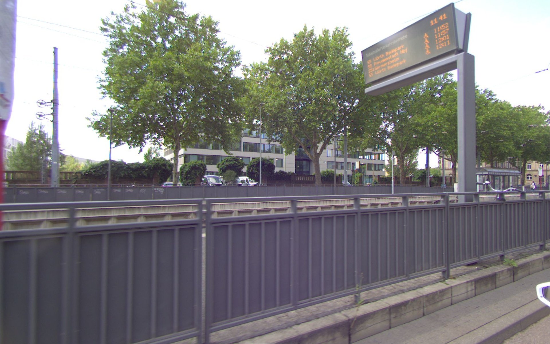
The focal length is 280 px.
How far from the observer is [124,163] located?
1215 inches

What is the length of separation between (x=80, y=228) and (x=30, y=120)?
125ft

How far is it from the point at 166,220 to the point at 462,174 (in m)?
10.0

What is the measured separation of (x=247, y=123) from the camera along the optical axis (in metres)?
32.4

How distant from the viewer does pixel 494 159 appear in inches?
2667

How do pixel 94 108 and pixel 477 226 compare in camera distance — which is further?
pixel 94 108

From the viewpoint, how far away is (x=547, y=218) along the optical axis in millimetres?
4947

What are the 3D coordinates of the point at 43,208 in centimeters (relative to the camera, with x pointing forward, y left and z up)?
(984, 815, -116)

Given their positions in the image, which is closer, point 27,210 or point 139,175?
point 27,210

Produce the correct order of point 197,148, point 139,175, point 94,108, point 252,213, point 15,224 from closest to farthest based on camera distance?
1. point 15,224
2. point 252,213
3. point 94,108
4. point 139,175
5. point 197,148

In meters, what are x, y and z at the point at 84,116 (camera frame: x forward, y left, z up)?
(21.07, 14.37, 4.10)

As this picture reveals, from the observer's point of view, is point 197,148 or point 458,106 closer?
point 458,106

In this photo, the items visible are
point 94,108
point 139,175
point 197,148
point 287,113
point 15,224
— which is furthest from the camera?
point 197,148

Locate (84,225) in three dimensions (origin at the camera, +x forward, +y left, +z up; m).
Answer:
(9.62, 6.56, -1.67)

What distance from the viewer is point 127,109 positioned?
2110 centimetres

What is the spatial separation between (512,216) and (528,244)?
1.01 m

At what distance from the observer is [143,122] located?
72.4 ft

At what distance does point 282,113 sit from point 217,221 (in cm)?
1647

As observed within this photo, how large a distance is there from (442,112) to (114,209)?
3604 centimetres

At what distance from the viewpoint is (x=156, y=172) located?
32.4 m

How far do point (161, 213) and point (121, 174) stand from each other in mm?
22771

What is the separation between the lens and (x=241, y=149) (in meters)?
74.9

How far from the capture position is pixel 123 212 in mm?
10939
